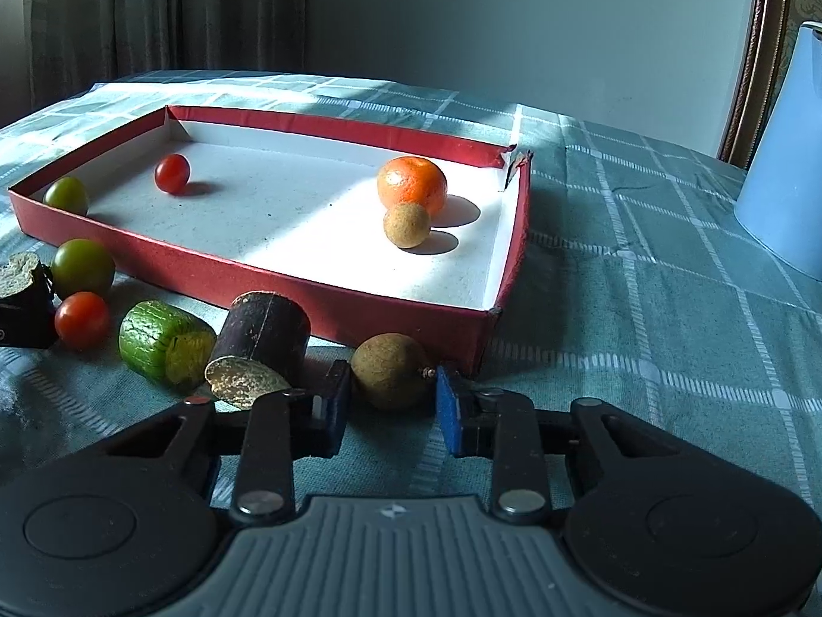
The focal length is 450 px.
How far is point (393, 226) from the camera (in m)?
0.242
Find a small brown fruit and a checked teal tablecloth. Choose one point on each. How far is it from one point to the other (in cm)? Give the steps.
Small brown fruit: pixel (406, 224), depth ≈ 24.1 cm
Checked teal tablecloth: pixel (664, 285), depth ≈ 23.8 cm
Offset across the image ≈ 16.4 cm
Depth offset = 24.1 - 23.8 = 0.3 cm
Total distance = √(offset across the image² + depth offset²) = √(16.4² + 0.3²) = 16.4 cm
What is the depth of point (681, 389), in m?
0.170
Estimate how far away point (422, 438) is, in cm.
14.8
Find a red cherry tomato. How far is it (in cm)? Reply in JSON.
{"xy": [171, 174], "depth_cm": 27.6}
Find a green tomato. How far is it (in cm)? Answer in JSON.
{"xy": [82, 268], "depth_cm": 17.9}
